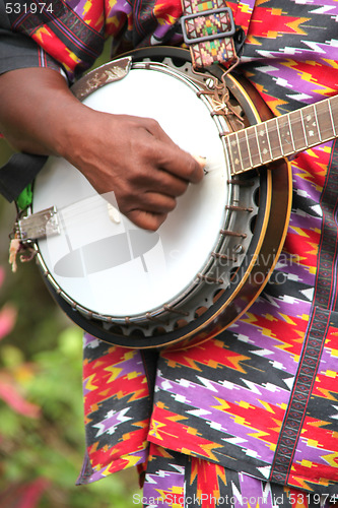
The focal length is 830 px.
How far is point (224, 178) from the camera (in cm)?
90.1
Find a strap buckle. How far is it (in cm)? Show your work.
Position in the image: (212, 36)
Opposite edges: (182, 32), (232, 19)
Size in the image = √((232 - 182)² + (32 - 19)²) = 52 px
True size ≈ 5.9 cm
Depth = focal length · true size / size in the image = 830 · 5.9 / 52 = 94.2 cm
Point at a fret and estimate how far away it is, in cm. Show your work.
Position in the image: (274, 138)
Opposite edges: (271, 119), (277, 157)
Size in the image = √((277 - 271)² + (157 - 119)²) = 38 px
True size ≈ 4.1 cm
Depth = focal length · true size / size in the image = 830 · 4.1 / 38 = 89.6 cm
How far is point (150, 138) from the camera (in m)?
0.889
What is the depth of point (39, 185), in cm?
107.4
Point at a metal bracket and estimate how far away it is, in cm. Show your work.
Position in the image: (38, 226)
Opposite edges: (17, 234), (57, 217)
Size in the image = √((57 - 17)² + (234 - 217)²) = 43 px
True size ≈ 5.5 cm
Depth = focal length · true size / size in the image = 830 · 5.5 / 43 = 106.2 cm
